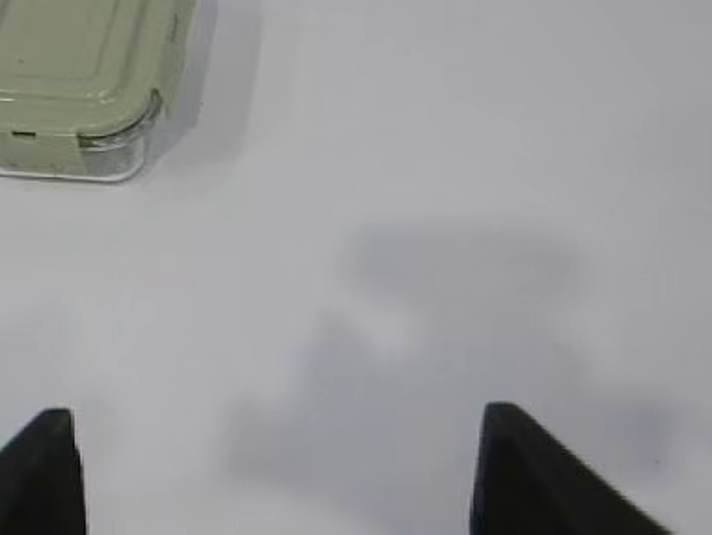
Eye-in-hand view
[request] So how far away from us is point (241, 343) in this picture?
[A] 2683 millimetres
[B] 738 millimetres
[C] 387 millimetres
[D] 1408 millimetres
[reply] C
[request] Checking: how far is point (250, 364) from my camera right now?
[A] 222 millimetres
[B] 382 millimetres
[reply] B
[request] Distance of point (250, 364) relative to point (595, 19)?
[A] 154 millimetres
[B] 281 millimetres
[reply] B
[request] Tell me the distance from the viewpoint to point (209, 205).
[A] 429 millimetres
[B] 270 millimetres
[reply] A
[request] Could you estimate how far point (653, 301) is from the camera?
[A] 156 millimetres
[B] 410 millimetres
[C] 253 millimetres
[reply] B
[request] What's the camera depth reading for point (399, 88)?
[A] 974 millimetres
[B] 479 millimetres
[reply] B
